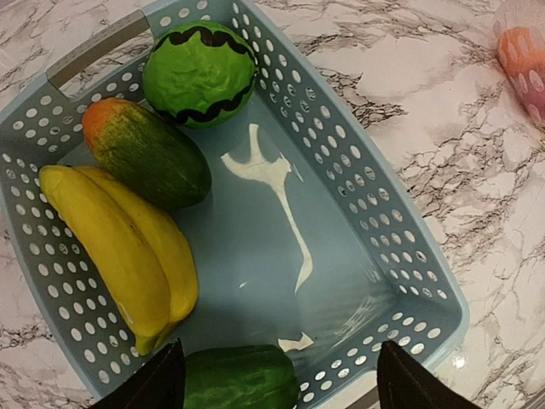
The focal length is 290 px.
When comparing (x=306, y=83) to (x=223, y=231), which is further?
(x=223, y=231)

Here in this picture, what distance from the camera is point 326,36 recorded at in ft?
0.837

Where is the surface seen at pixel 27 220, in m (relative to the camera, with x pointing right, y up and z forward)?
(-0.165, -0.007, 0.140)

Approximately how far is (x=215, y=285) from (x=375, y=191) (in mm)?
132

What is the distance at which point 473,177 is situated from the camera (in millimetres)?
249

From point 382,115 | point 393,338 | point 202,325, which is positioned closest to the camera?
point 393,338

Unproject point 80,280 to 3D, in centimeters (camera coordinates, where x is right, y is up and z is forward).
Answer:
(-13.9, -5.0, 16.6)

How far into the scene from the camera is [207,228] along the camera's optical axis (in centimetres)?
21.4

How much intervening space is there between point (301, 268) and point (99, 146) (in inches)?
6.68

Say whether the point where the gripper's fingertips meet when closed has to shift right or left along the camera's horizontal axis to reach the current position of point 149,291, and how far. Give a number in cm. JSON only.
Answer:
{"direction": "left", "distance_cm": 7.6}

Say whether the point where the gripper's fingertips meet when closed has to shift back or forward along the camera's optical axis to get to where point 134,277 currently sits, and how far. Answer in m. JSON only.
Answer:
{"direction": "forward", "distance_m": 0.055}

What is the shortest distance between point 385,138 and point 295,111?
0.100m

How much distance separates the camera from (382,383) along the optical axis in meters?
0.085

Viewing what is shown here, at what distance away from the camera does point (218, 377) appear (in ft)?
0.476

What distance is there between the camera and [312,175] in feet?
0.740

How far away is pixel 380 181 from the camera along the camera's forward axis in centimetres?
15.5

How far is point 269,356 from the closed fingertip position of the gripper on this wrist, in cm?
8.5

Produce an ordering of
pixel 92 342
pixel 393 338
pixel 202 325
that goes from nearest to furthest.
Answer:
1. pixel 92 342
2. pixel 393 338
3. pixel 202 325

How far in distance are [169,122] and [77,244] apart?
0.120 m

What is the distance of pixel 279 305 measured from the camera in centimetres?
21.1

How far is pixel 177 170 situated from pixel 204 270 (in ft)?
0.270

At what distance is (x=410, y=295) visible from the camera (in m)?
0.194

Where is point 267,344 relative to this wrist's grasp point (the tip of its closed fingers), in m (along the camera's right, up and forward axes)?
(-0.009, -0.050, 0.112)

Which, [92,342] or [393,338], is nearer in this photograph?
[92,342]

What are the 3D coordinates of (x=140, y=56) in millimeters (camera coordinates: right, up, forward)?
(-104, 115, 178)

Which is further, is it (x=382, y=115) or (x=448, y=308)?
(x=382, y=115)

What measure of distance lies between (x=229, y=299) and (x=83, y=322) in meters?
0.107
